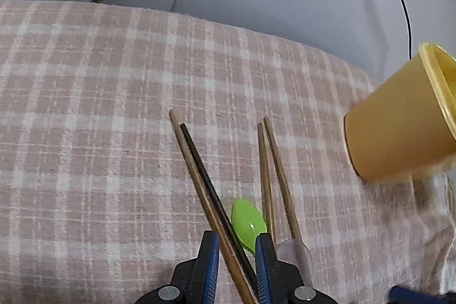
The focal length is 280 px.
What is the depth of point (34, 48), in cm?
18.1
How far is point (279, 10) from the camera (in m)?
0.371
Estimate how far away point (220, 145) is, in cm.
22.9
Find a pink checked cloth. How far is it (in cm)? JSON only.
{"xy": [56, 122], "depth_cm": 17.8}
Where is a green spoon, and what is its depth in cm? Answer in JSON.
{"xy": [248, 224], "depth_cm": 21.3}
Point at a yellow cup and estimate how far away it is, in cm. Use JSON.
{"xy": [408, 126], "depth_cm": 20.7}
